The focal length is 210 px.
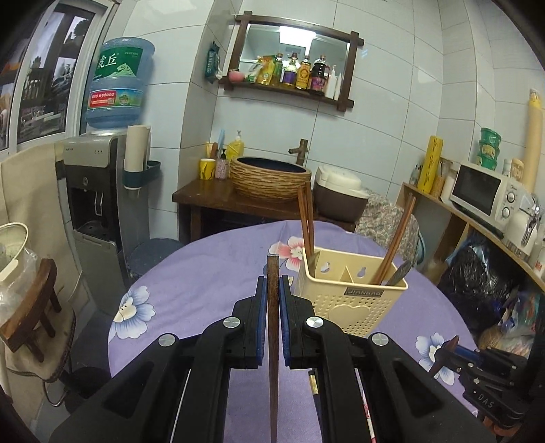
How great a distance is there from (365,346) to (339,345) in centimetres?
1.2

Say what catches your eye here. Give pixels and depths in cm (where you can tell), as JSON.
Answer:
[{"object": "cream perforated utensil holder", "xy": [351, 300], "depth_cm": 22.8}, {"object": "water dispenser", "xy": [98, 191]}, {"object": "brown chopstick", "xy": [273, 328]}, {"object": "purple flowered table", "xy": [211, 269], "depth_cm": 41.9}, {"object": "woven basin", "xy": [269, 177], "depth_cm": 80.9}, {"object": "wooden stool", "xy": [29, 307]}]

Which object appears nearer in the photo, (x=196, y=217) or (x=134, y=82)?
(x=134, y=82)

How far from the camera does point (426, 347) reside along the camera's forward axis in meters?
0.281

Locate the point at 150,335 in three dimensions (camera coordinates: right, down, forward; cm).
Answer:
(-18.6, 17.1, 24.5)

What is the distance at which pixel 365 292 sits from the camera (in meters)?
0.220

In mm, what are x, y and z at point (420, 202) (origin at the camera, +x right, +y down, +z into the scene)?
(1057, -146, 1233)

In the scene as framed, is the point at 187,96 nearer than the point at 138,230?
Yes

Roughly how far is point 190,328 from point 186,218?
0.778 m

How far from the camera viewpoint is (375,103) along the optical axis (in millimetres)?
1032

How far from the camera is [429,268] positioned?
3.215ft

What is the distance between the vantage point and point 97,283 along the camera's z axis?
0.746m

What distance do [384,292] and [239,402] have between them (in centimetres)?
23.0

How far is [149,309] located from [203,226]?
0.653 m

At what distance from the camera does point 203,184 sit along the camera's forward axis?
3.202 feet

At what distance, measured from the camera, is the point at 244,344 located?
6.5 centimetres

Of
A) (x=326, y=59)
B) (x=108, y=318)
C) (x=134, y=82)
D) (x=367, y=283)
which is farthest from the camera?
(x=326, y=59)

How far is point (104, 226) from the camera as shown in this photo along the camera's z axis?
655 mm
